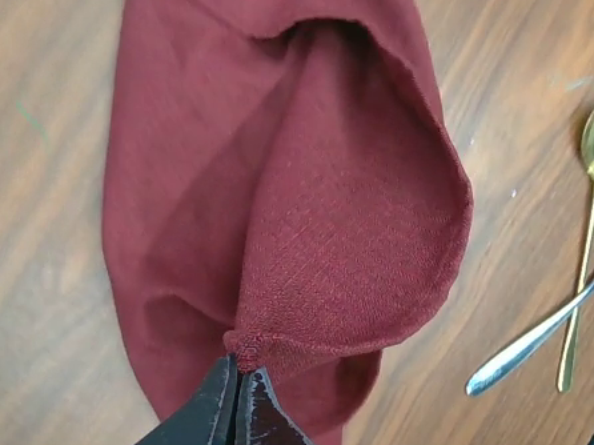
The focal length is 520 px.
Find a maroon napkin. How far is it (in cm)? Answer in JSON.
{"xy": [289, 191], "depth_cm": 24.8}
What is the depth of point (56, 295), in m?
0.314
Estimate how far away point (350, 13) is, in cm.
29.9
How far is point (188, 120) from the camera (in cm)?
30.4
